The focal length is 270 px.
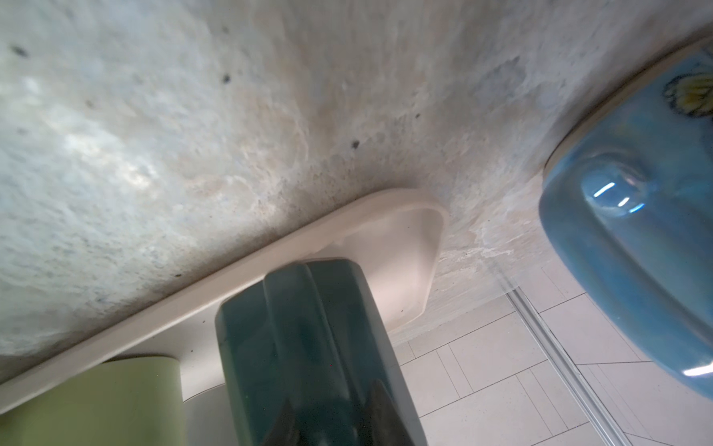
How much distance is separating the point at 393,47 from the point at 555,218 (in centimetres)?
8.9

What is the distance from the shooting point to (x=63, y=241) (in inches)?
2.53

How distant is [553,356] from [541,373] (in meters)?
0.050

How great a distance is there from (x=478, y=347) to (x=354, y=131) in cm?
81.6

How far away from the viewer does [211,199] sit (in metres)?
0.075

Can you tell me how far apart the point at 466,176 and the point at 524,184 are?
0.063m

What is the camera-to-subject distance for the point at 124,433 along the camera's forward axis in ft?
0.354

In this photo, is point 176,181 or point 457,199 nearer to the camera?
point 176,181

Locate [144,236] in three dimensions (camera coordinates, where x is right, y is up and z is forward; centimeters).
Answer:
(-6.4, -0.4, 7.5)

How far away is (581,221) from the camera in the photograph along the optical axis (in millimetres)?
102

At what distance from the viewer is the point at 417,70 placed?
0.074 m

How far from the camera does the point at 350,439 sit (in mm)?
73

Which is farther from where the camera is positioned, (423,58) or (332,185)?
(332,185)

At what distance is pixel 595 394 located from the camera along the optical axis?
2.120ft

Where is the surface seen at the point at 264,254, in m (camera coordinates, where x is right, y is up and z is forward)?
(-0.034, -0.011, 0.096)

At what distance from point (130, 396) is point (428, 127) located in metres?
0.171

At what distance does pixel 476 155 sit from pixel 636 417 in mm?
763

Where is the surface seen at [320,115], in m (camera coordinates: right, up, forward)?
(-0.010, 0.026, 0.071)

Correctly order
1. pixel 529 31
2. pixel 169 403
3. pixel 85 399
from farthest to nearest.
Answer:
pixel 169 403 > pixel 85 399 > pixel 529 31

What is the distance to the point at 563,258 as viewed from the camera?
10.9 centimetres

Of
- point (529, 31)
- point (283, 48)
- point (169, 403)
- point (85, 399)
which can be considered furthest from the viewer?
point (169, 403)

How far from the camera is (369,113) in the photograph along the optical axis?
7.8cm

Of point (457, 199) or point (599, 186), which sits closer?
point (599, 186)
